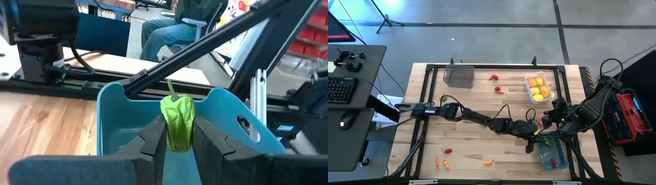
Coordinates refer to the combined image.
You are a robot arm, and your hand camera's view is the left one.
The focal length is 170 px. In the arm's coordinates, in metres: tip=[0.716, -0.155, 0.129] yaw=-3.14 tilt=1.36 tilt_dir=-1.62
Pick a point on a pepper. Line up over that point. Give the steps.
Pepper: at (178, 122)
Going straight down, the gripper lands at: (180, 123)
Offset right in the picture ≈ -0.005 m
Offset up in the picture ≈ -0.009 m
Picture right, in the arm's axes = (cos(yaw), sin(yaw)) = (cos(-3.14), sin(-3.14)) = (-1.000, -0.002)
Picture up, in the arm's axes = (-sin(yaw), cos(yaw)) = (0.002, -1.000)
Move = offset right · picture right + offset up · picture up = -0.005 · (-1.000, -0.002) + (-0.009) · (0.002, -1.000) = (0.005, 0.009) m
New position = tip + move = (0.716, -0.155) + (0.005, 0.009) = (0.721, -0.146) m
Distance to move = √(0.005² + 0.009²) = 0.010 m
Lined up already (within 0.02 m)? 0.010 < 0.02, so yes
